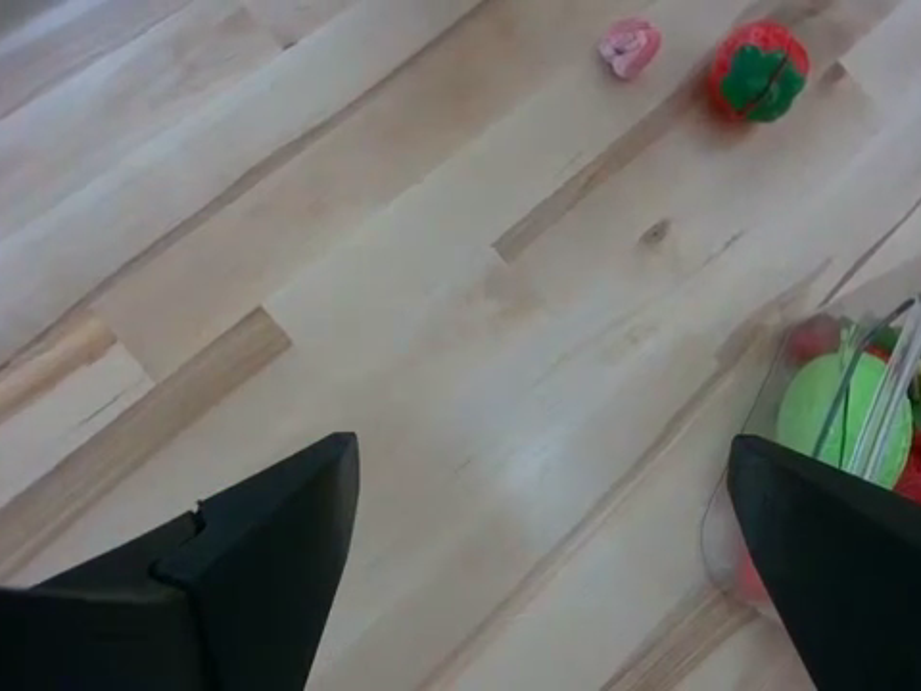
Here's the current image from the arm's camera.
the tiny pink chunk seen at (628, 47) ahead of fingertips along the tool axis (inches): 9.2
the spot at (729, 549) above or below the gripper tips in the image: below
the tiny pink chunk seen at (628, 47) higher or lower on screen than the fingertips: higher
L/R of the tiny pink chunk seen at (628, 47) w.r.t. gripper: right
